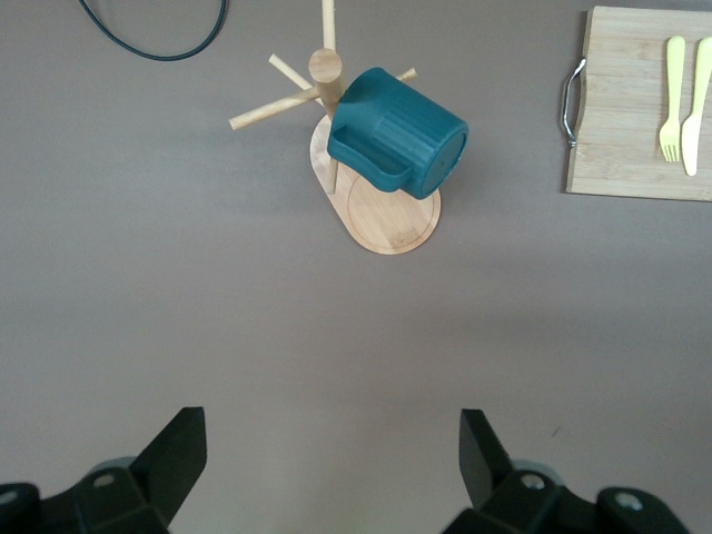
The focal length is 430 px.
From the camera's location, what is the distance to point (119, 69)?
1.916 feet

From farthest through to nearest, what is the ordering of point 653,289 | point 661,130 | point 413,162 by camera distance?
1. point 653,289
2. point 661,130
3. point 413,162

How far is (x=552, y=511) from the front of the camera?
96 mm

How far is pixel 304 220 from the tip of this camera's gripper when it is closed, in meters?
0.472

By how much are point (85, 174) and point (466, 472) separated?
66.0 cm

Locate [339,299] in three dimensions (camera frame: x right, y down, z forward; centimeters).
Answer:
(-2.9, 4.1, 62.7)

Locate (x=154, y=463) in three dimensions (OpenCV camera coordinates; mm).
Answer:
(-55, 52, 115)

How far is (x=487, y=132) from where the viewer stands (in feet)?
1.948

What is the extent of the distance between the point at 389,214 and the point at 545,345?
302 millimetres

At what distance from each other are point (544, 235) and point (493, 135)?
15.9 centimetres

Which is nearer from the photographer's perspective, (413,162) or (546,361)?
(413,162)

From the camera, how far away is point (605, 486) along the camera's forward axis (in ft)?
2.189

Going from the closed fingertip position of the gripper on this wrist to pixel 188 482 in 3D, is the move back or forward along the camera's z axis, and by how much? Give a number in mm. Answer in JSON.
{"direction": "back", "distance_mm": 29}

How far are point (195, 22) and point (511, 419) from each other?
0.724 metres

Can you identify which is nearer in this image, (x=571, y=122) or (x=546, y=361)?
(x=571, y=122)

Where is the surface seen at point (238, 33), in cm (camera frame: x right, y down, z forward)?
(-16.3, -32.1, 57.8)

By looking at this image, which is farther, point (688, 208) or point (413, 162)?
point (688, 208)

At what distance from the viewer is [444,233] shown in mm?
614

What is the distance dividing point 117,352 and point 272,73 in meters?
0.462

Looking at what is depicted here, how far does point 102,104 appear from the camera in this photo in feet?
1.937

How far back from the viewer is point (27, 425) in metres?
0.656

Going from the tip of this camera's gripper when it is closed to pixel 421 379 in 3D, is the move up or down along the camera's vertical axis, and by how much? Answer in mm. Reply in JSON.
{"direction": "down", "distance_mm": 99}

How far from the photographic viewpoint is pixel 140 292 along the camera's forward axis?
0.627 m

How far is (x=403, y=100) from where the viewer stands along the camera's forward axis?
354 millimetres

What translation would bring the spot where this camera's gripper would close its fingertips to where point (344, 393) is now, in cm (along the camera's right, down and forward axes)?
(-1.3, 12.0, 48.3)

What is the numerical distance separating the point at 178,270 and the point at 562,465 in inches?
25.66

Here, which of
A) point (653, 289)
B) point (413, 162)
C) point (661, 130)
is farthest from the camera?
point (653, 289)
